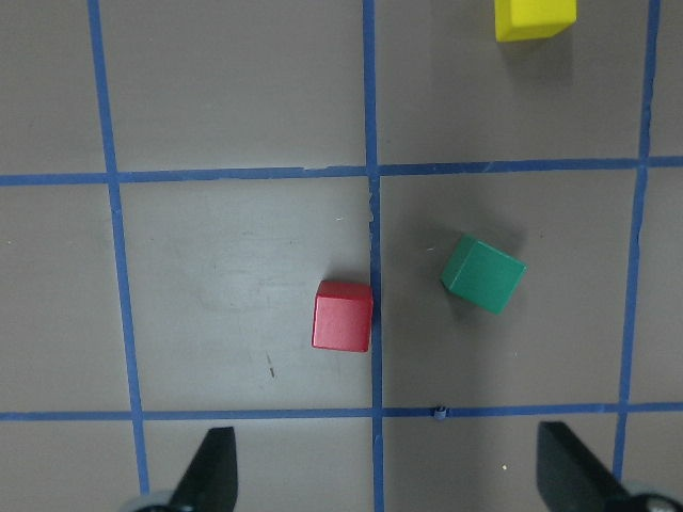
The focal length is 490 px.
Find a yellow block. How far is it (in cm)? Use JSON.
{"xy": [523, 20], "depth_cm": 37.7}
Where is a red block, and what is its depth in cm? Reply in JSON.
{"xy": [343, 315], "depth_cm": 41.9}
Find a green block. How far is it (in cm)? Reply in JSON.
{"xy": [485, 276], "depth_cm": 41.1}
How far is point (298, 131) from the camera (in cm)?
44.2
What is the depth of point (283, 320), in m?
0.475
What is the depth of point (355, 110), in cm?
43.8
